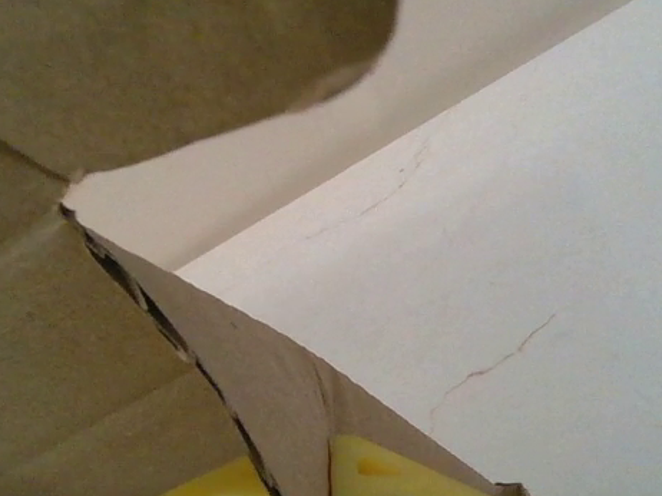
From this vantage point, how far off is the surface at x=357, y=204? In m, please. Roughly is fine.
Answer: 0.41 metres.
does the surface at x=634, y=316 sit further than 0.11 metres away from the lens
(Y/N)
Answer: Y.
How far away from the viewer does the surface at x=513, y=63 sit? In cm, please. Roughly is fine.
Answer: 42 centimetres.
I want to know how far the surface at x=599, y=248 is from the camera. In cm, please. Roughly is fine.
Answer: 26 centimetres.
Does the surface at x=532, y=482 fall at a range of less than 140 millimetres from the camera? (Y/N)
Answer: N.
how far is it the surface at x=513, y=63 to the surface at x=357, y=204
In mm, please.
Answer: 154 millimetres.
